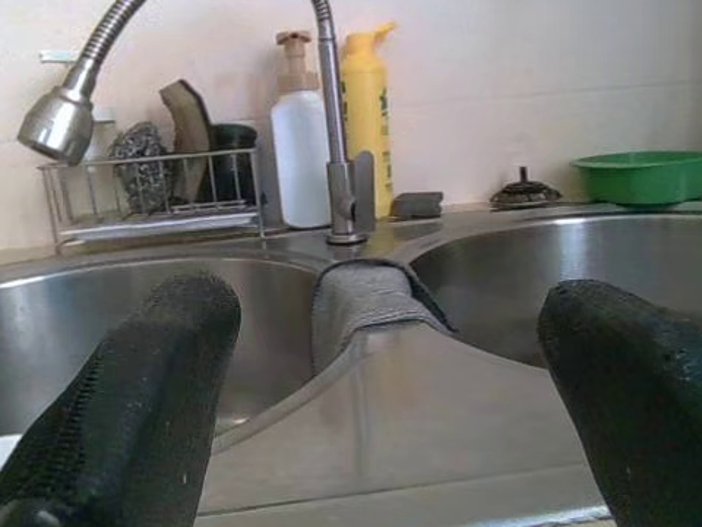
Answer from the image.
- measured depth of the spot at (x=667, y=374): 70 mm
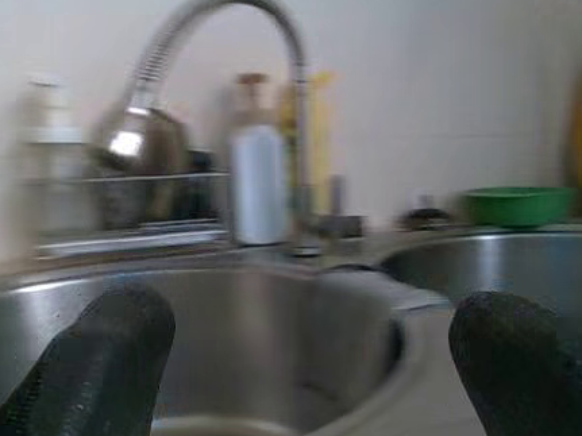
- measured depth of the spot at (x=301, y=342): 497 mm
